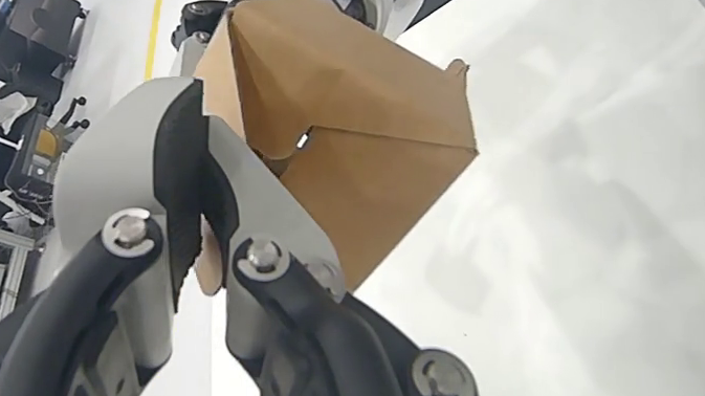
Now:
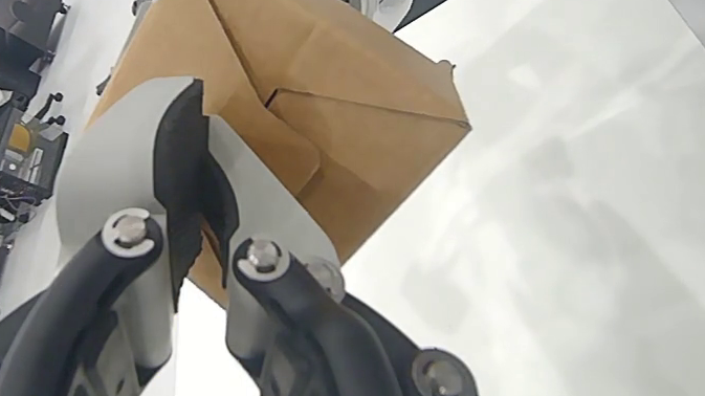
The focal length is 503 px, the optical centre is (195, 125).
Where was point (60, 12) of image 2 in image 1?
[79, 17]
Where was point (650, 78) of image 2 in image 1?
[662, 58]
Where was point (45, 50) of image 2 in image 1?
[66, 55]
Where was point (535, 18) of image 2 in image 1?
[549, 4]
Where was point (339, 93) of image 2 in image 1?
[348, 95]
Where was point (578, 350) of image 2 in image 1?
[600, 326]
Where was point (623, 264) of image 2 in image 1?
[641, 241]
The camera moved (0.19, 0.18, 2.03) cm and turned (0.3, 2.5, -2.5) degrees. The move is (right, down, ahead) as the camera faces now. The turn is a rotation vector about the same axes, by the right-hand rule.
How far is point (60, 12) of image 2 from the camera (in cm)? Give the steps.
Same point in image 1: (79, 17)
Lens distortion: small
Corrected for the turn = (79, 17) rotated by (-0.3, -2.5, 2.5) degrees = (61, 13)
Shift in x = 61 - 60 = 1 px, too small to triangulate
Depth: about 482.3 cm
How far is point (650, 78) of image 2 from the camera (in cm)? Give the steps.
Same point in image 1: (662, 58)
Lens distortion: too large to triangulate
Depth: about 35.9 cm
